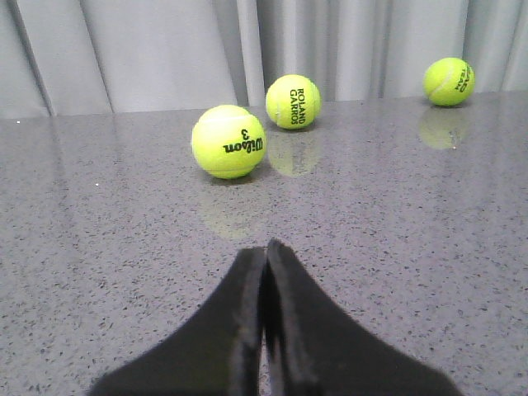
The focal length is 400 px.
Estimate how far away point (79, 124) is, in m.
0.597
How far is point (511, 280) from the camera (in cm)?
23.3
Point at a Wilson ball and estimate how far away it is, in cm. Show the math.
Location: (228, 140)
Opposite edges: (191, 141), (266, 141)
Size in the image = 266 - 191 = 75 px
Physical size ≈ 6.7 cm
Depth = focal length * physical size / size in the image = 400 * 6.7 / 75 = 35.7 cm
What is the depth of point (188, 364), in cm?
6.3
